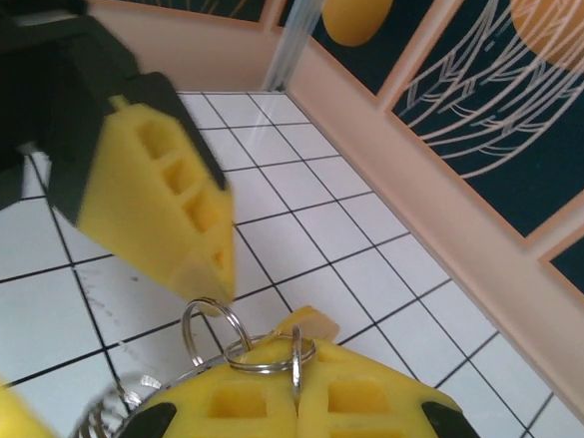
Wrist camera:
lens-to-spot at (183, 147) distance: 11.4 cm.
the spot at (126, 367) distance from lens: 35.4 cm.
nearest to cam (the spot at (83, 339)|the spot at (126, 223)): The spot at (126, 223).
the spot at (495, 247) rearward offset from the spot at (140, 141): 51.0 cm.
the spot at (126, 223) to the spot at (140, 141) straight line: 3.0 cm.
viewer distance to the spot at (151, 220): 11.6 cm.
distance the spot at (495, 247) to the spot at (83, 339): 57.5 cm.
